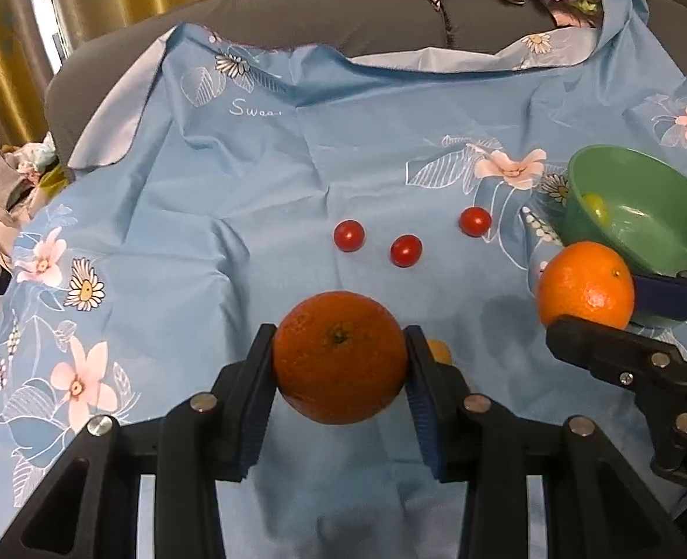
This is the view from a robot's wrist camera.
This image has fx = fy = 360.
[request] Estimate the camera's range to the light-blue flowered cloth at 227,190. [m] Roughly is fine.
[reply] Approximately 0.38 m.
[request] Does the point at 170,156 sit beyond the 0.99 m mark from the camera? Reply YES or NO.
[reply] NO.
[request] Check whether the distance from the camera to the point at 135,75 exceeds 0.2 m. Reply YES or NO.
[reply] YES.
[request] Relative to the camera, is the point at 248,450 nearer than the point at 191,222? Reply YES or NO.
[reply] YES.
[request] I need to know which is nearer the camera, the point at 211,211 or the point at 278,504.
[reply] The point at 278,504.
